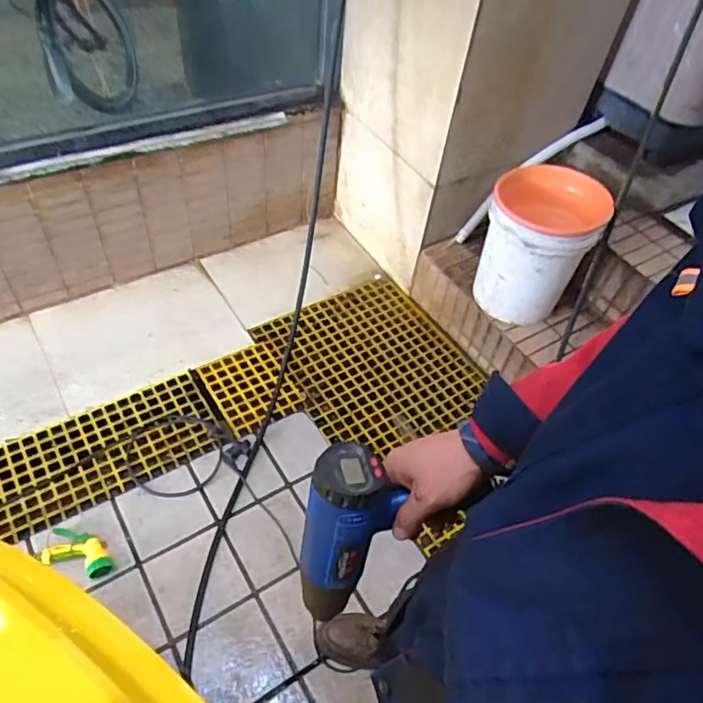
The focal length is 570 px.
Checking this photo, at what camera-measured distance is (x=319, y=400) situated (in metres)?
1.796

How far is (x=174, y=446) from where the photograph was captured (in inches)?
65.03

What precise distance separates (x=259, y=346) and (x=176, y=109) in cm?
79.3

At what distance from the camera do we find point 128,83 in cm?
211.4

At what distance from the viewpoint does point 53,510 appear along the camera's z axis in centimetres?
150.5

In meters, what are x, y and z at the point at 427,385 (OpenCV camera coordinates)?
(0.247, 0.112, 1.850)

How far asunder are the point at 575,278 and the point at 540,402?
4.384 feet

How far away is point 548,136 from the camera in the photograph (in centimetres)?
181.0

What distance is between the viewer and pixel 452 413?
1.791 m

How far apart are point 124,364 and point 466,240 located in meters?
1.200

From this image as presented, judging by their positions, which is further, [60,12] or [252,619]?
[60,12]

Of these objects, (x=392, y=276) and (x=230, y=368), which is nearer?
(x=230, y=368)

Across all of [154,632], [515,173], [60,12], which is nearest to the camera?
[154,632]

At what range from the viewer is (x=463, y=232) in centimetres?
191.7

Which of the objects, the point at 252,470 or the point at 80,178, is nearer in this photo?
the point at 252,470

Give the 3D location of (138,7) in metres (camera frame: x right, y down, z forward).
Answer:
(-0.843, -1.362, 2.245)

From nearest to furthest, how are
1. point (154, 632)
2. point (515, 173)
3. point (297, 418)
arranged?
point (154, 632) → point (515, 173) → point (297, 418)

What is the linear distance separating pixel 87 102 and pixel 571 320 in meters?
1.805

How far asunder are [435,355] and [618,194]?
0.729 meters

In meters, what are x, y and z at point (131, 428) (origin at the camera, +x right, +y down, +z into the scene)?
(-0.654, 0.227, 1.684)

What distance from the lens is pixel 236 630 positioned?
1341 millimetres

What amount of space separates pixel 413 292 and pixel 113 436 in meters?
1.080

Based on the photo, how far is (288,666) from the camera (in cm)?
130.1
